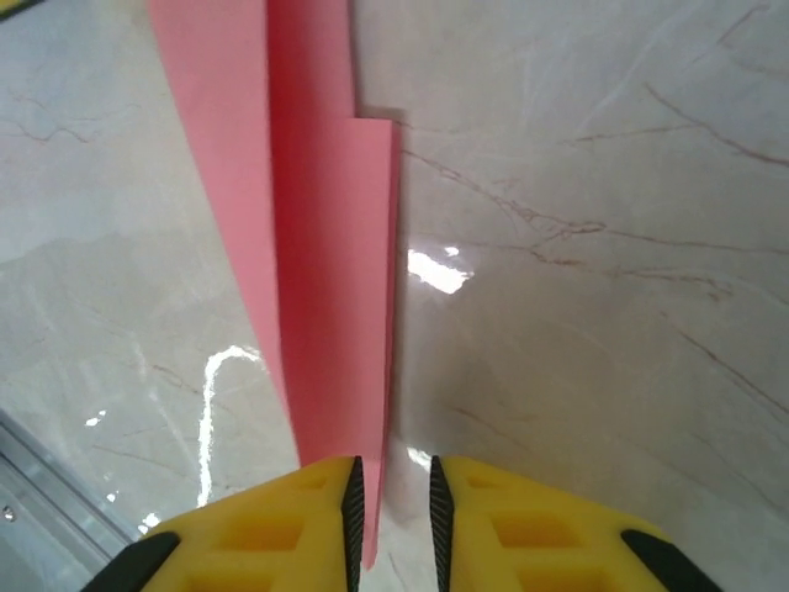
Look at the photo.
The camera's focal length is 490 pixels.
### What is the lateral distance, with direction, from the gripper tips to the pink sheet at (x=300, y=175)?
18mm left.

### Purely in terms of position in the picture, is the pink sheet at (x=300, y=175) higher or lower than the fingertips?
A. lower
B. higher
B

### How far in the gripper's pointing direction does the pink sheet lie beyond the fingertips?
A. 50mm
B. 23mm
B

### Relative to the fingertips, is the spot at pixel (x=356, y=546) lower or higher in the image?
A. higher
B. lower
B

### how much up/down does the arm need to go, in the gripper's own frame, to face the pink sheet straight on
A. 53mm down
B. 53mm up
B

